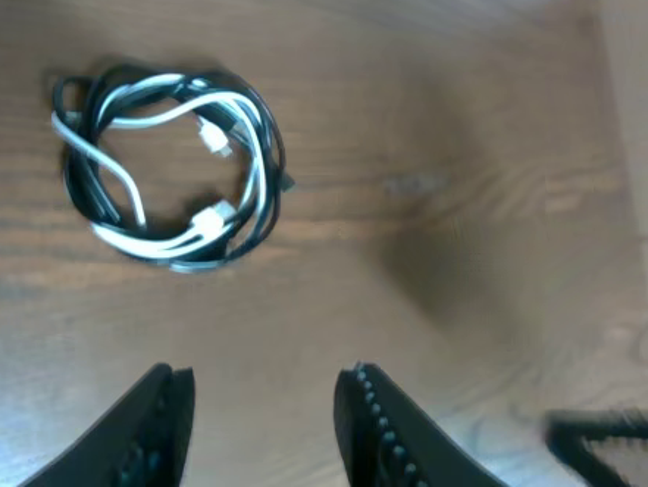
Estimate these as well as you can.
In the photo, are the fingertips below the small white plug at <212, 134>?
yes

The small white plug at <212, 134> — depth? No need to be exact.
0.32 metres

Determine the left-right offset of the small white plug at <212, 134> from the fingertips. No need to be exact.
left: 0.04 metres

